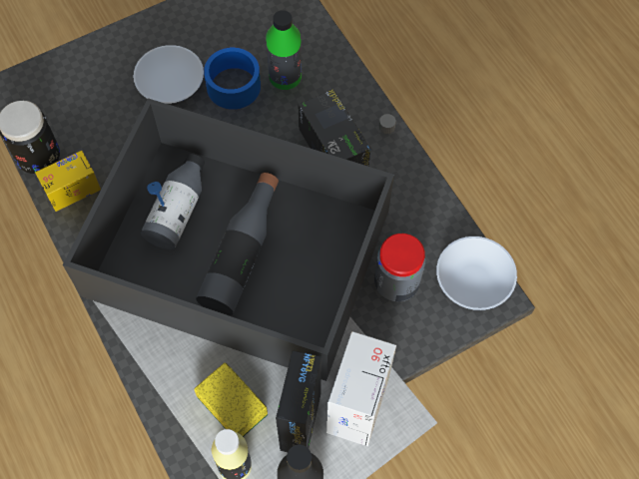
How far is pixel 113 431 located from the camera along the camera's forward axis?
2036mm

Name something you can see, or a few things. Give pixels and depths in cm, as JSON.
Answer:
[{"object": "box", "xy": [331, 129], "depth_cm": 154.2}]

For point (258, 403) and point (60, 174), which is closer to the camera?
point (258, 403)

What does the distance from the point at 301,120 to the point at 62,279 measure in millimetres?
852

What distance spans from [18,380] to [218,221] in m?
0.786

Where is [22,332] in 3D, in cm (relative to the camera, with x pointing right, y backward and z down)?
(-64.6, -212.8, 20.3)

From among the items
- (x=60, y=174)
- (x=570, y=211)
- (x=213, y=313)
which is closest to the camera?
(x=213, y=313)

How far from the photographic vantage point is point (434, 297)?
150.3 cm

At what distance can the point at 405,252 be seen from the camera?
1.416 meters

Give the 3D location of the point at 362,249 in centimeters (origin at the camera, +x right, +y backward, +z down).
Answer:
(6.2, -140.5, 1.5)

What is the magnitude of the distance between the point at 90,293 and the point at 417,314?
1.627ft

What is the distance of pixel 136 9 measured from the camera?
8.210 feet

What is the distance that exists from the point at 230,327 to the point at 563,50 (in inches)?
56.53

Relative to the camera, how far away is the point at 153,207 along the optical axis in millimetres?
1514

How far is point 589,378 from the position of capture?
6.856 feet

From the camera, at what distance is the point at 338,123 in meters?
1.546

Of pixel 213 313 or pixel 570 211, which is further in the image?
pixel 570 211

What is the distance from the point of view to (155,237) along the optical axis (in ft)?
4.920
